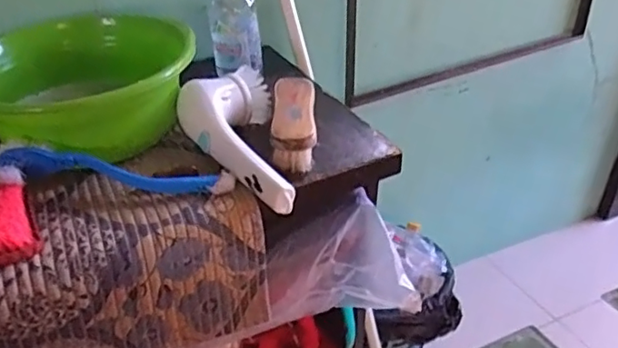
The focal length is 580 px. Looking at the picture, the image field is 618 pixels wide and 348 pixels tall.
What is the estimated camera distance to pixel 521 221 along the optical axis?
1.695 meters

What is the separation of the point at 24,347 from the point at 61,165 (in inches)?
7.35

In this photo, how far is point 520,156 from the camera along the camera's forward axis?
5.113ft

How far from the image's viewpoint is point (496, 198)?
1.589 metres

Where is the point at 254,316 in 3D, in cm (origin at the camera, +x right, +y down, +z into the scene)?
(-6.1, 16.0, 65.0)

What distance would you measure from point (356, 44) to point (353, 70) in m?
0.049

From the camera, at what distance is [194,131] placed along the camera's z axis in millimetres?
668

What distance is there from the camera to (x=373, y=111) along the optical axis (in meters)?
1.313

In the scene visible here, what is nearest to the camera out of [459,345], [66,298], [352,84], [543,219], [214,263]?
[66,298]

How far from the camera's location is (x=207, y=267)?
1.997 feet

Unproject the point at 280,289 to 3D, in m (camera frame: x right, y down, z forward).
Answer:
(-0.034, 0.136, 0.683)

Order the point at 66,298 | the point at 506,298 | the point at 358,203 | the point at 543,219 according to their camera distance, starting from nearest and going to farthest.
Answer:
the point at 66,298 → the point at 358,203 → the point at 506,298 → the point at 543,219

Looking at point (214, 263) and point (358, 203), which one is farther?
point (358, 203)

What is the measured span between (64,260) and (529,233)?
1495 mm

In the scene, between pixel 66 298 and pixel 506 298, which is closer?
pixel 66 298

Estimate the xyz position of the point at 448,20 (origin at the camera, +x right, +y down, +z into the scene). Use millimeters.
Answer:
(285, -314, 1201)

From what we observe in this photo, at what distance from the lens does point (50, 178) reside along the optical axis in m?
0.644

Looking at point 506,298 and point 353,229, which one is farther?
point 506,298

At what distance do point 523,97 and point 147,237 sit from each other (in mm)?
1165

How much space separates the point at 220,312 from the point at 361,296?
20.8 cm

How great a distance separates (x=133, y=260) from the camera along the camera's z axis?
0.563 m

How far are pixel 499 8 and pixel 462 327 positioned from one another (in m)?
0.754

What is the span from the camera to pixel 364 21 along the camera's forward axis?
3.456 feet
